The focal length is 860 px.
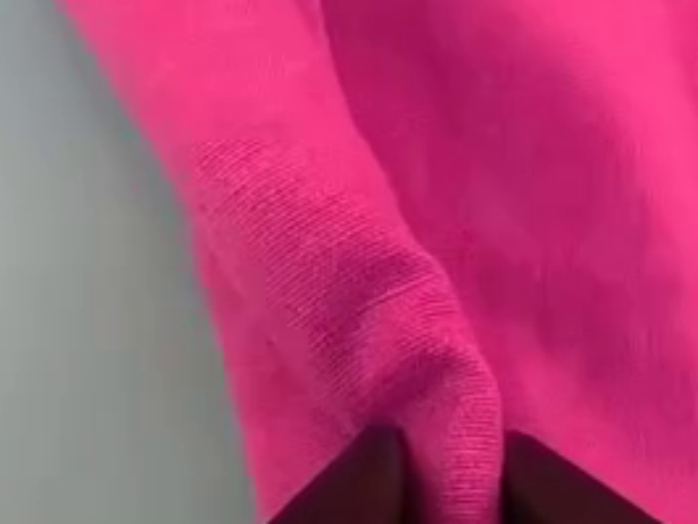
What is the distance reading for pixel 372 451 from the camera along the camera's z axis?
94mm

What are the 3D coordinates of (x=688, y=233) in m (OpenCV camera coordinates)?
(0.055, -0.005, 0.137)

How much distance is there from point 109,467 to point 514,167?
8.2 centimetres

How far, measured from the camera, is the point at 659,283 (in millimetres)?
134

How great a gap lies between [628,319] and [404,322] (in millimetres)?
45

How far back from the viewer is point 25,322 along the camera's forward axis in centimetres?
14.3

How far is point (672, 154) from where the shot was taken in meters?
0.141

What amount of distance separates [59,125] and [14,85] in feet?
0.039

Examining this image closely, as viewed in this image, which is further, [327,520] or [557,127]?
[557,127]

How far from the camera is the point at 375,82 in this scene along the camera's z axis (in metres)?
0.146

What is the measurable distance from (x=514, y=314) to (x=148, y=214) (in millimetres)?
63

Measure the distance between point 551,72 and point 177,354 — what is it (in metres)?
0.077

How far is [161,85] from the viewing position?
11.5 centimetres

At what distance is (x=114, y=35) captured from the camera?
0.390 feet

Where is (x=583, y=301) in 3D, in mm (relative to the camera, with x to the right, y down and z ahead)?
(37, 6, 134)

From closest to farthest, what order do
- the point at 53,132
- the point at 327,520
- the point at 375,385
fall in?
the point at 327,520 < the point at 375,385 < the point at 53,132

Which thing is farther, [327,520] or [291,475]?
[291,475]

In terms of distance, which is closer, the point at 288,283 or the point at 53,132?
the point at 288,283

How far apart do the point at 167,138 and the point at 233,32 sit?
0.056 feet

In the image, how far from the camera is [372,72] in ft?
0.480

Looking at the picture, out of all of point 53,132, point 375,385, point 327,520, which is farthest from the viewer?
point 53,132

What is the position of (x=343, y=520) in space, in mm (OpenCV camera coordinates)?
(0, 23, 76)

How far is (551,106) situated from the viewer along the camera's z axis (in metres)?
0.141
